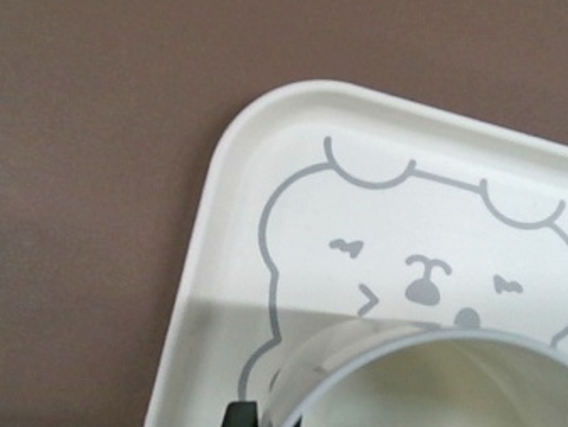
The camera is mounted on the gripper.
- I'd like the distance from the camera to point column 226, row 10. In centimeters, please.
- 19.8 cm
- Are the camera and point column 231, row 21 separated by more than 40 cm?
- nope
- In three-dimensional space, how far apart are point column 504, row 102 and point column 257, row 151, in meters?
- 0.081 m
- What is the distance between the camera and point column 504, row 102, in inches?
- 8.1 in
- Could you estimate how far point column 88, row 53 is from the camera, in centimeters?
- 19.1 cm
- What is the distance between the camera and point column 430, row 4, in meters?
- 0.206 m
